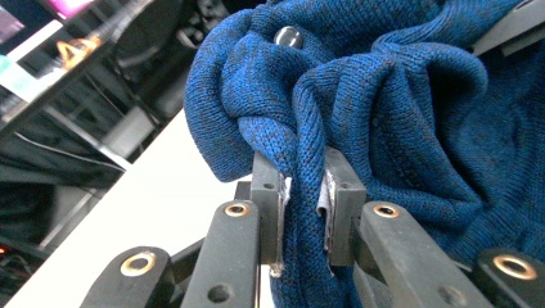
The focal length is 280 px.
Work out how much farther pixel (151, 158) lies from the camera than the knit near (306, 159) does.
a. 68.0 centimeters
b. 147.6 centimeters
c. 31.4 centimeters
c
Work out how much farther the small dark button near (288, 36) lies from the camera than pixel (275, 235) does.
2.5 centimeters
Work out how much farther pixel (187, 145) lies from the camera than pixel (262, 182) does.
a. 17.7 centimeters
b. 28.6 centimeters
b
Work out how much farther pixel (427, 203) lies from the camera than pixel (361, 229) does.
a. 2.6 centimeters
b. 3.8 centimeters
a
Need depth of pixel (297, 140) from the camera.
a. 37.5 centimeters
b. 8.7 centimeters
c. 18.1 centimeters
b
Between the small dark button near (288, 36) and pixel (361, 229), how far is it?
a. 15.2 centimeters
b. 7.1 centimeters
b
